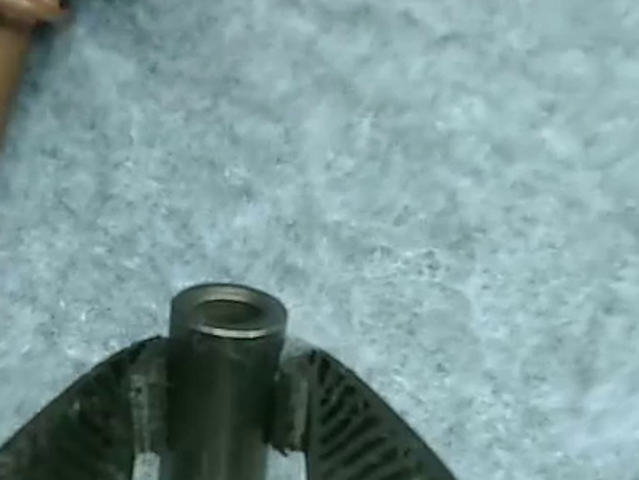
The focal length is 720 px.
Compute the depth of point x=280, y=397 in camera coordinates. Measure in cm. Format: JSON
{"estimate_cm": 11.7}
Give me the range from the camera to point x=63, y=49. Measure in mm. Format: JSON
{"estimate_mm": 131}
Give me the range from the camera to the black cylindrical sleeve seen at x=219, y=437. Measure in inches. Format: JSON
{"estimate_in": 4.5}
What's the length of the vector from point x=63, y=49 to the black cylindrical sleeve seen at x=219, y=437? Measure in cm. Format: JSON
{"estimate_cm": 7.5}
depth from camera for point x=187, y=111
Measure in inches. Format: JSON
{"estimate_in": 5.3}
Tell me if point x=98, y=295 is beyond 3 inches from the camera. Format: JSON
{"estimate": true}
